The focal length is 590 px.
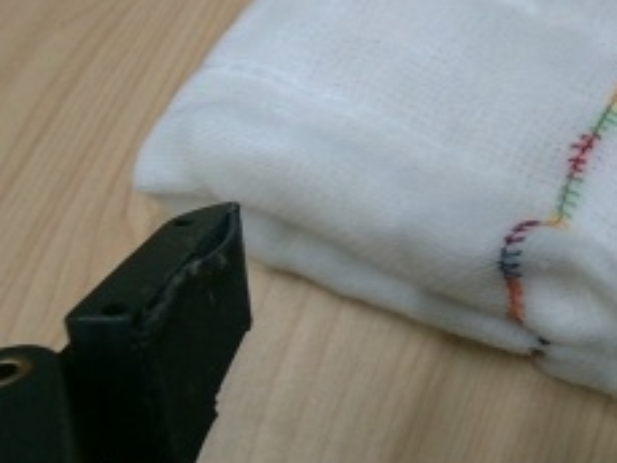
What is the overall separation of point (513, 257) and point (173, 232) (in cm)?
6.6

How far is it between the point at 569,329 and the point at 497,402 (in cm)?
2.6

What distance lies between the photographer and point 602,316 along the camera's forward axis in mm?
112

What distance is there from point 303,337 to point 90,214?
0.082 m

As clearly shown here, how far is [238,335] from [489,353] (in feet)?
0.215

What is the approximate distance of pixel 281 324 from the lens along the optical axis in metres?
0.154

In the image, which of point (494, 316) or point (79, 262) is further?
point (79, 262)

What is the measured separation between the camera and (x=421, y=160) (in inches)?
5.11

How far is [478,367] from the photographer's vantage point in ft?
0.434

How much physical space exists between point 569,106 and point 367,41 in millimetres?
51

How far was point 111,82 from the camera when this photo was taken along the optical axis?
0.214 metres

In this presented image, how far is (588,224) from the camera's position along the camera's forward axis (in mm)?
116

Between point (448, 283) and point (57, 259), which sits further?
point (57, 259)

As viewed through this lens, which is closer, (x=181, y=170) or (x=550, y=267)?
(x=550, y=267)

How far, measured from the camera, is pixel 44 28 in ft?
0.779

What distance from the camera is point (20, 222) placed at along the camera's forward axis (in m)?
0.199

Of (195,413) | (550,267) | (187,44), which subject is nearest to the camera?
(195,413)

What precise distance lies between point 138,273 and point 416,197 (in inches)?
2.57

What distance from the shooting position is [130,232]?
183 millimetres

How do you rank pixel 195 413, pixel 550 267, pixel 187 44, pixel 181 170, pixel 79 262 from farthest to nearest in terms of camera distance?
pixel 187 44
pixel 79 262
pixel 181 170
pixel 550 267
pixel 195 413

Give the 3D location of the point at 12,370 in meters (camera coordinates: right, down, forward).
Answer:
(-0.034, 0.017, 0.075)

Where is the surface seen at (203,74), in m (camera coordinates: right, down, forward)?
(-0.026, -0.040, 0.156)

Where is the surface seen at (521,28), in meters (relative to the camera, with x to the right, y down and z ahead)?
(0.053, -0.051, 0.140)
